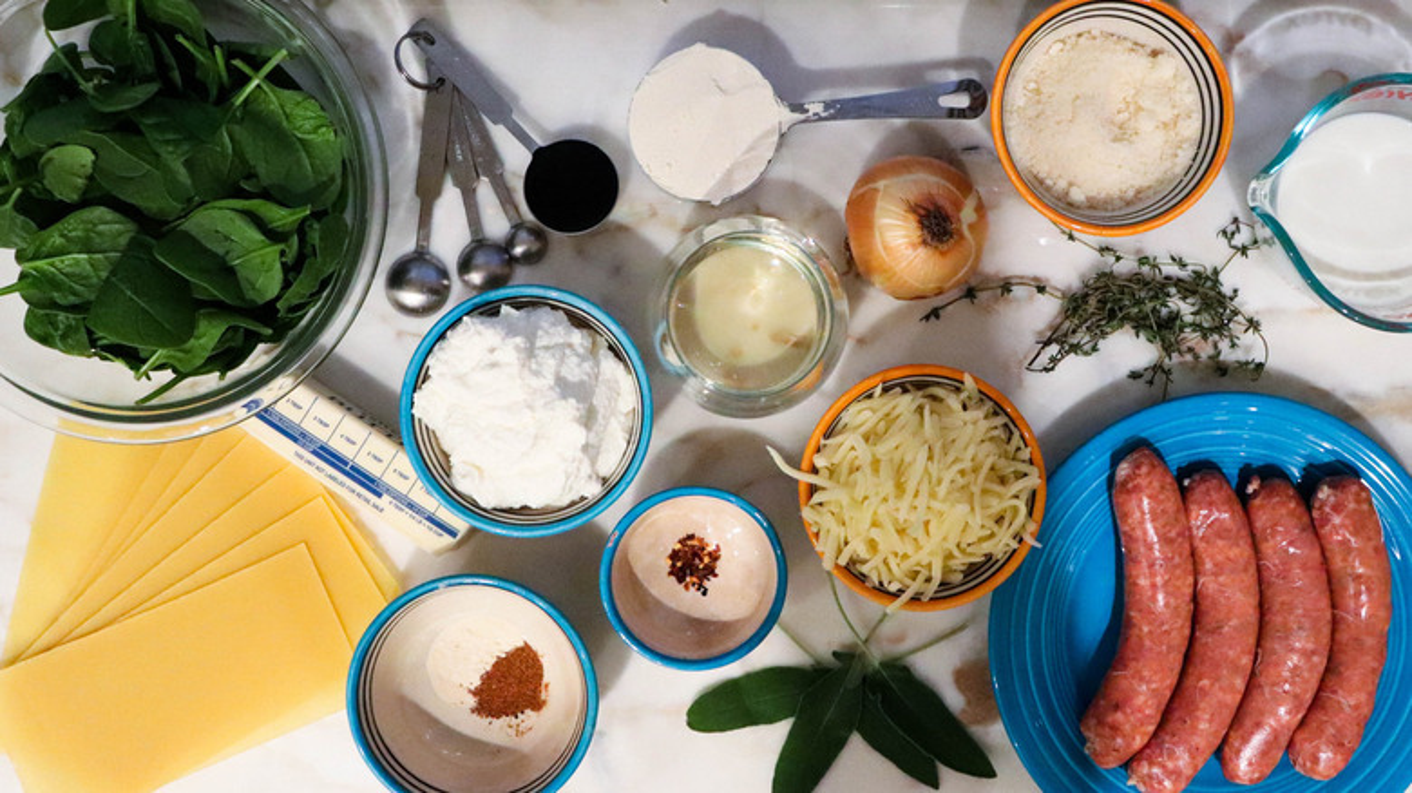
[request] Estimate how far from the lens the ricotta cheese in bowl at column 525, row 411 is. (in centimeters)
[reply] roughly 56.5 cm
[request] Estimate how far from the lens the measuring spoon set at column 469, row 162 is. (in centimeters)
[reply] roughly 62.7 cm
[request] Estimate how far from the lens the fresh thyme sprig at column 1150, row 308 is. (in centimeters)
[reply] roughly 62.2 cm
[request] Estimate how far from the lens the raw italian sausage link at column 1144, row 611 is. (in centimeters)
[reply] roughly 61.1 cm
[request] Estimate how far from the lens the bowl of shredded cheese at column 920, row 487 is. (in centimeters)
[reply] roughly 58.4 cm
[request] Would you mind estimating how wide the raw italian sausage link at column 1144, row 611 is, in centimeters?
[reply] roughly 3.2 cm
